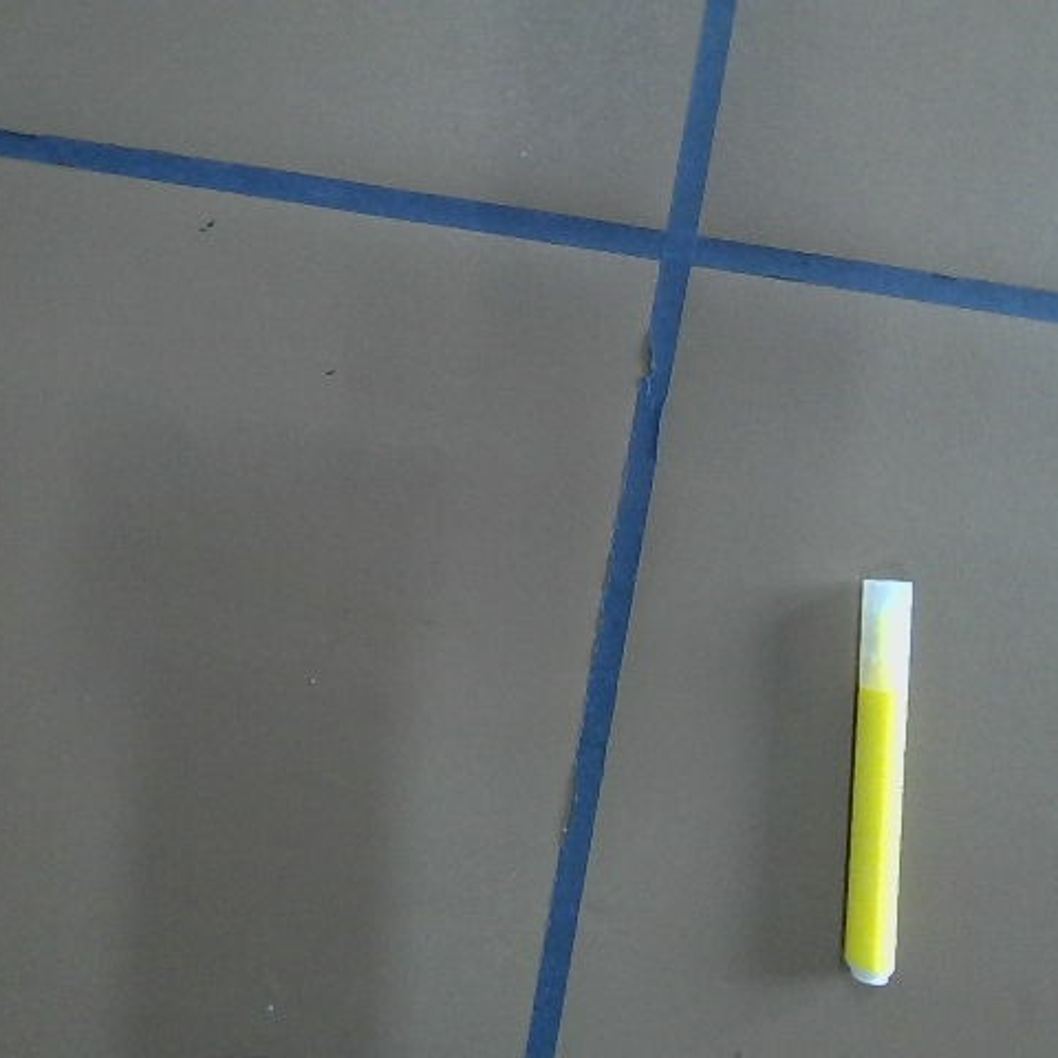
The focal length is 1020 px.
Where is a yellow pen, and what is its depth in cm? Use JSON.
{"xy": [884, 651], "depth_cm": 33.9}
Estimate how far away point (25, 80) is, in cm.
35.0
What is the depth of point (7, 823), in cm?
35.3
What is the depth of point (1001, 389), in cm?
34.3
